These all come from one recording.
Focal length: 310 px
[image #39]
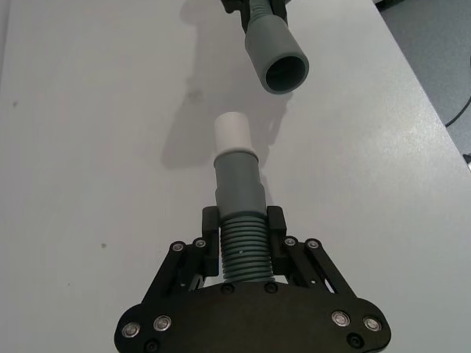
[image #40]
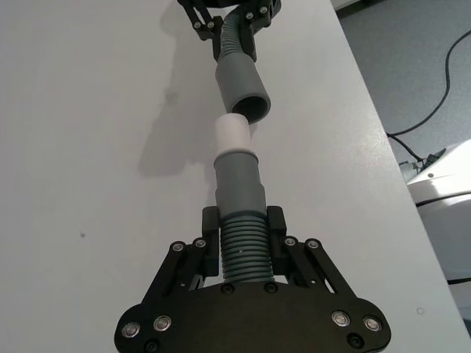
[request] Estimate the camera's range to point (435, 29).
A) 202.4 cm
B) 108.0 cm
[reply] B)
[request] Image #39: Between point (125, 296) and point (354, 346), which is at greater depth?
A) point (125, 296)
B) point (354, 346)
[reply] A)
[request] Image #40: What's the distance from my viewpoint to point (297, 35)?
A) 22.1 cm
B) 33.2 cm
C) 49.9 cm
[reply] B)
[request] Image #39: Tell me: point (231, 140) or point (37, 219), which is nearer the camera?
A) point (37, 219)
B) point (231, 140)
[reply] B)
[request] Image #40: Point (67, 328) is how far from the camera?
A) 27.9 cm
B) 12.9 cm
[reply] A)
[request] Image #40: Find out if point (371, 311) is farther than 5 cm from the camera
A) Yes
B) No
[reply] A)
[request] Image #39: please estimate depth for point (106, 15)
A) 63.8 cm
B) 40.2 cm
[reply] B)
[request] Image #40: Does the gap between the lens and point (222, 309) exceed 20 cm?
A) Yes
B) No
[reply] B)
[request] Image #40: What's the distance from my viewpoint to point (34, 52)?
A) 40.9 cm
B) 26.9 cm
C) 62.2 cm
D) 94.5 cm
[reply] A)
